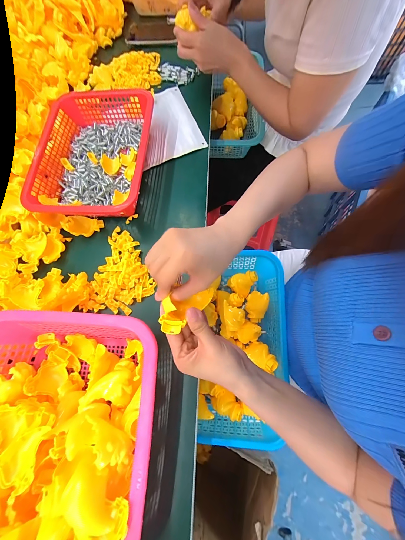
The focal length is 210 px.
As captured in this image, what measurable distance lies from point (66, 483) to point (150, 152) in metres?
0.54

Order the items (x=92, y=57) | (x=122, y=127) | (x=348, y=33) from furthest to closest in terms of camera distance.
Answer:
1. (x=92, y=57)
2. (x=122, y=127)
3. (x=348, y=33)

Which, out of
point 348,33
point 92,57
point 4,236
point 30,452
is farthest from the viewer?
point 92,57

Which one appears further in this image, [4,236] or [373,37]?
[4,236]

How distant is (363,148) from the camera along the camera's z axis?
9.10 inches

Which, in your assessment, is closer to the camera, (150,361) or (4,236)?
(150,361)

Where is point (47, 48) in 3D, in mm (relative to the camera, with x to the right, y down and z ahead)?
(-400, -571, 529)

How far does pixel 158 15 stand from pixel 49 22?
11.20 inches

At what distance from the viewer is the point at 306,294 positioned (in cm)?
35.7

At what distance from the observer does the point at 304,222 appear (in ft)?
3.96

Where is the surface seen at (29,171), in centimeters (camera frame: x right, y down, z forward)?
(-32.3, -18.3, 38.2)

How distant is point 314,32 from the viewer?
302 mm

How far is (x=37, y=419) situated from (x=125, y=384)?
110 mm

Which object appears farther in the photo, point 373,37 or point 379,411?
point 373,37

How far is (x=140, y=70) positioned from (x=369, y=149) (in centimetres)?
59.0

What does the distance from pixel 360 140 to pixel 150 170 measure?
14.62 inches

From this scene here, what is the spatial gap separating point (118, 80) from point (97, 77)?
0.175 feet

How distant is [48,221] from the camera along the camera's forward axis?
397 millimetres

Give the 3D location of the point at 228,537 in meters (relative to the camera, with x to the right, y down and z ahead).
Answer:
(0.076, 0.770, 0.589)

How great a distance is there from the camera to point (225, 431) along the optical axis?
390 millimetres

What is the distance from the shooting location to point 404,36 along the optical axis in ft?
4.53

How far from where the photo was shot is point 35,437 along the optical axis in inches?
9.79

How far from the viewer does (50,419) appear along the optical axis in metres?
0.26
